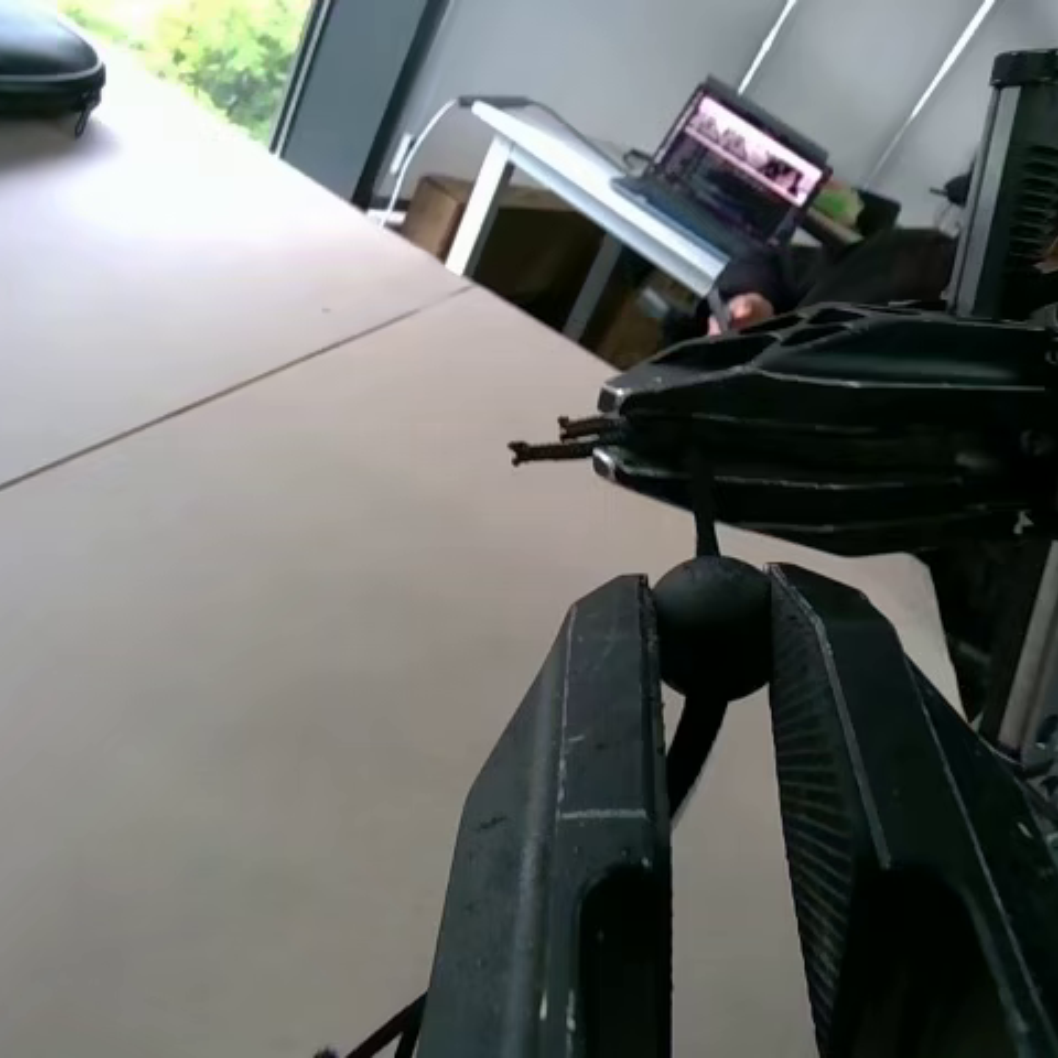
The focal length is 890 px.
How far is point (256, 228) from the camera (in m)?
0.50
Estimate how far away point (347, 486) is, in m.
0.35
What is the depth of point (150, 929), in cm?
18.3
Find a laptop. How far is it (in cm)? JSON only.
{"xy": [737, 177], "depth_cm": 158.0}
